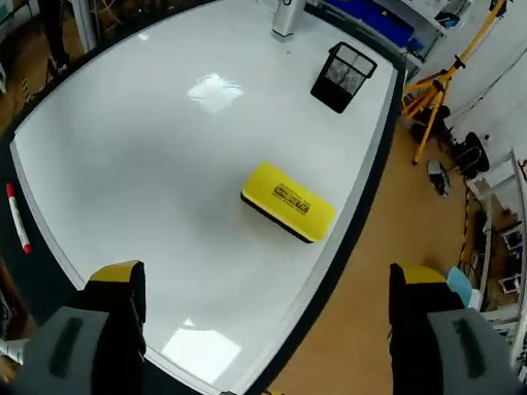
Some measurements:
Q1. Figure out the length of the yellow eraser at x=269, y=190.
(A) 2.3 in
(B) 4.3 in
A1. (B)

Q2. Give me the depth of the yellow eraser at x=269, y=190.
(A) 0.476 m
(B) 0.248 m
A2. (B)

